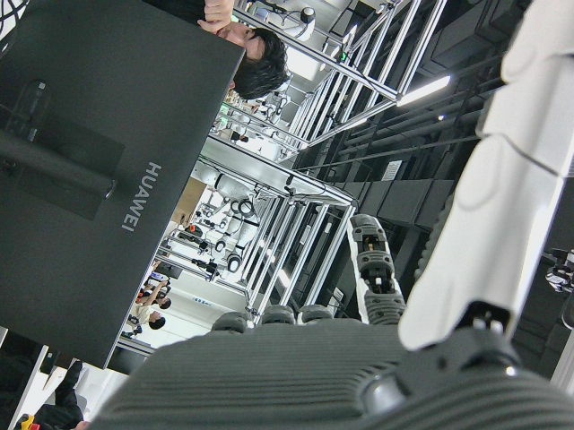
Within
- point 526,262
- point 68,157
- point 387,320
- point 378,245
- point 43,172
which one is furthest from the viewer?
point 68,157

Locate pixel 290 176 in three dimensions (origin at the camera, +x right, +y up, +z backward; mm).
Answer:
(11, 230, -2273)

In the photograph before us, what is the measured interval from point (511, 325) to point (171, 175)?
59.3cm

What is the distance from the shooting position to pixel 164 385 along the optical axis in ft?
0.26

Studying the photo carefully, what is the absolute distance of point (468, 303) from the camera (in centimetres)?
7.4

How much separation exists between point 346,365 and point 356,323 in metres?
0.02

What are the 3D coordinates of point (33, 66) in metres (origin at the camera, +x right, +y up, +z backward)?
(-0.373, 0.222, -0.607)

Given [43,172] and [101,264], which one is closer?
[43,172]

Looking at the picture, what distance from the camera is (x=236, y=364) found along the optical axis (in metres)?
0.08

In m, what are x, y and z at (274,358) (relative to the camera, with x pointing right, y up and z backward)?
(-0.003, -0.029, -0.086)

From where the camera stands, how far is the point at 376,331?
9.5 cm

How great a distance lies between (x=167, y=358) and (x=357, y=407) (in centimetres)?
4.0

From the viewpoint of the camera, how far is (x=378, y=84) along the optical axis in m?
2.29

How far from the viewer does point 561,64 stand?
7.3 centimetres

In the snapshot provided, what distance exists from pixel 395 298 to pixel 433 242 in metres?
0.08

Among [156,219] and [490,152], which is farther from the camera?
[156,219]

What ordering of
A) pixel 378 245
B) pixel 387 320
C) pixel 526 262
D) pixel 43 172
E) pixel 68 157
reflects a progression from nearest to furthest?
pixel 526 262 < pixel 387 320 < pixel 378 245 < pixel 43 172 < pixel 68 157

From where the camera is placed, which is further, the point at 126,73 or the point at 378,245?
the point at 126,73

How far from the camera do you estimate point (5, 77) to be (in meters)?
0.60

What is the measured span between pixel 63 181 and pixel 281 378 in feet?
1.82

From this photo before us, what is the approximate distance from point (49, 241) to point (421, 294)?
649 mm

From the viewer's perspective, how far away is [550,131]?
74 millimetres

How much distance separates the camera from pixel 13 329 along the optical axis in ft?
2.03
